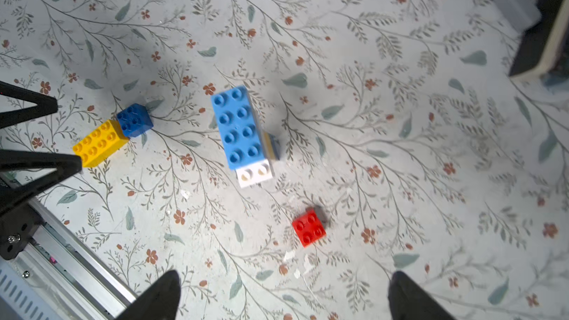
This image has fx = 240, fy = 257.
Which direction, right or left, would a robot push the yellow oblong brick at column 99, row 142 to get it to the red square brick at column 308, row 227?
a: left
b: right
b: right
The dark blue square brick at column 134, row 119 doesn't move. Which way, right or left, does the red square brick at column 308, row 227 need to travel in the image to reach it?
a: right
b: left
b: left
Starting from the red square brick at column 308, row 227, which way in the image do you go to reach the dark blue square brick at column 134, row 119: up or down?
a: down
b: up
b: up
